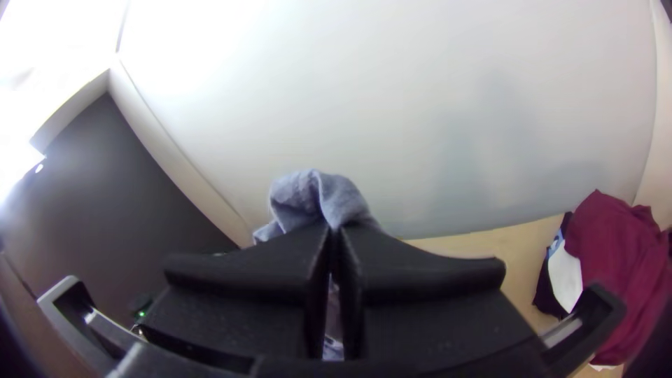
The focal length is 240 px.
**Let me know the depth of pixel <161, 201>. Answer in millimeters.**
1390 mm.

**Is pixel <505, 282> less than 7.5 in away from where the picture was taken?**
nope

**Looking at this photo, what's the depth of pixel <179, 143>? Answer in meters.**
The camera is 1.045 m from pixel <179, 143>.

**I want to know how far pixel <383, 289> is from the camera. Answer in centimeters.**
Somewhere near 3.7 cm.

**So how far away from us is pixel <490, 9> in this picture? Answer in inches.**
Close to 11.9 in.

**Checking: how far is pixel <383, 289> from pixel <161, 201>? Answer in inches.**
Somewhere around 74.2 in.

